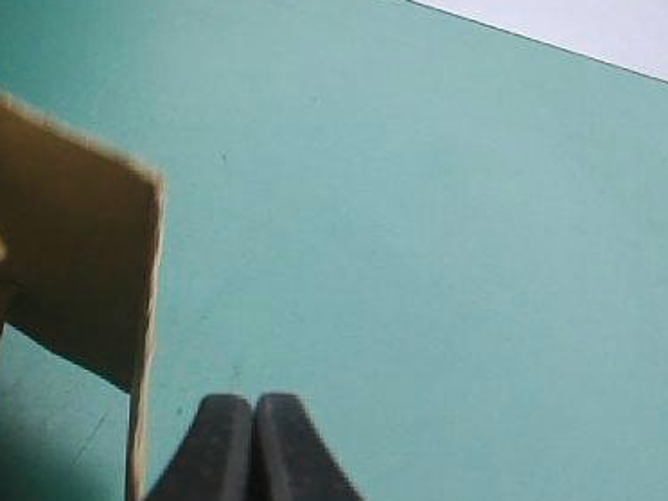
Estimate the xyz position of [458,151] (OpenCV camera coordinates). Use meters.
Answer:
(0.081, -0.065, 0.594)

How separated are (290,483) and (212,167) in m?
0.441

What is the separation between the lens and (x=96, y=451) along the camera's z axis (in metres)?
0.404

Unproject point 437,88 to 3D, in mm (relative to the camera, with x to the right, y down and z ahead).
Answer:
(71, -112, 625)

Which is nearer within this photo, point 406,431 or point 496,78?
point 406,431

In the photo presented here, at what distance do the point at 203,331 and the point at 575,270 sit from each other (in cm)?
23.9

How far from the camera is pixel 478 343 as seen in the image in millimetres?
507

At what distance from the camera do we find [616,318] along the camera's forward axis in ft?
1.796

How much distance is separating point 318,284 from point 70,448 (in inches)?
6.46

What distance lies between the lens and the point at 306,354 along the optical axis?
468 millimetres

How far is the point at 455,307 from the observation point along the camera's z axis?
516 millimetres

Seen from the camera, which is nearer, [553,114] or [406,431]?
[406,431]

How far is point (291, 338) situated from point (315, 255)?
0.058 meters

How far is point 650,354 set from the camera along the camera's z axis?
54.0 centimetres

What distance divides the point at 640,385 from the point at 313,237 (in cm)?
20.0

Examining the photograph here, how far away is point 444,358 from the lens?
0.494 meters

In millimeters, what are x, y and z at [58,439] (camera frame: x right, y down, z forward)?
(-127, 87, 402)

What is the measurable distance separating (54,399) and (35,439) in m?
0.021

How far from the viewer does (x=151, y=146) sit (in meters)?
0.520

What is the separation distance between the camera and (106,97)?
1.745ft

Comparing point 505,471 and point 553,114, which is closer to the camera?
point 505,471
